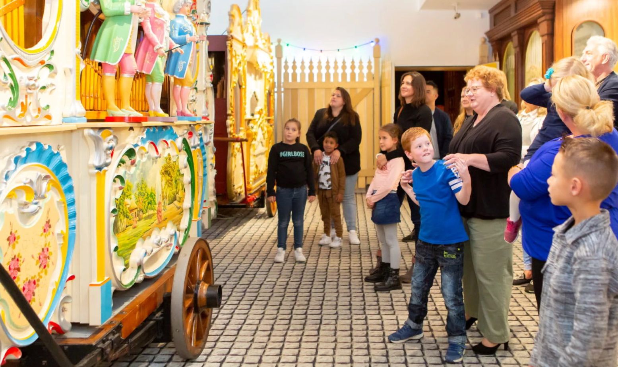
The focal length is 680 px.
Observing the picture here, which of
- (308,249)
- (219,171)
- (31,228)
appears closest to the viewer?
(31,228)

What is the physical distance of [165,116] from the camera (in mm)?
3328

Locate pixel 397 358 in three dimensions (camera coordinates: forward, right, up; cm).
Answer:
(343, 45, -89)

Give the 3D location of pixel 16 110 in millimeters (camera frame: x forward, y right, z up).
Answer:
(1930, -836, 208)

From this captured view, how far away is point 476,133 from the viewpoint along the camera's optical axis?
3.30m

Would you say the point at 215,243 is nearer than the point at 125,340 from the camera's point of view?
No

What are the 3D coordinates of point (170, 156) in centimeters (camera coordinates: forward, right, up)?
(338, -69, 14)

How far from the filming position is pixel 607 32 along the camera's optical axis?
693cm

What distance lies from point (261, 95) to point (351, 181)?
309 cm

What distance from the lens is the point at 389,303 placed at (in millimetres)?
4477

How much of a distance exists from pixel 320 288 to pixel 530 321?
59.7 inches

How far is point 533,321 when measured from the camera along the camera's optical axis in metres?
4.03

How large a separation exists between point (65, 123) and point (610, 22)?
244 inches

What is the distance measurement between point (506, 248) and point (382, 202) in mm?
1551

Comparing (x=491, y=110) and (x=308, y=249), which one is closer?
(x=491, y=110)

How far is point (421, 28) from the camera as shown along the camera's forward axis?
1130 cm

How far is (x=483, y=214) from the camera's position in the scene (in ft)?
10.7

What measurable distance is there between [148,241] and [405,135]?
1400 millimetres

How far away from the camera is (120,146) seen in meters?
2.70

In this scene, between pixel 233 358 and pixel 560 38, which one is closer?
pixel 233 358

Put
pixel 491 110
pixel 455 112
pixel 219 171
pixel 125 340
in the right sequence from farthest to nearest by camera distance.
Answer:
pixel 455 112, pixel 219 171, pixel 491 110, pixel 125 340

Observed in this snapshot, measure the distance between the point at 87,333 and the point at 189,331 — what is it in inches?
31.5

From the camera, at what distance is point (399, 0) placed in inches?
444
